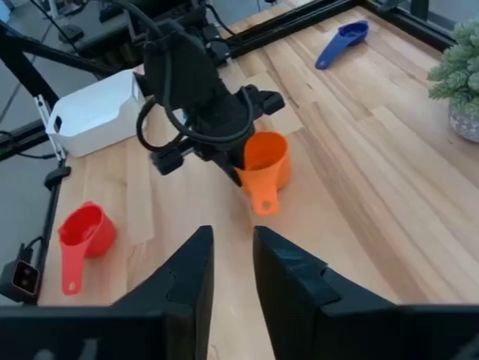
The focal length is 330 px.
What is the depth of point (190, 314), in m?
0.060
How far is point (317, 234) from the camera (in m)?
0.394
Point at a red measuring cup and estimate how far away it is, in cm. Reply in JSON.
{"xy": [96, 236], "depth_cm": 47.0}
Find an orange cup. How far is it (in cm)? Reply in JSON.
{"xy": [264, 175], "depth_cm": 41.1}
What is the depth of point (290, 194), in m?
0.447
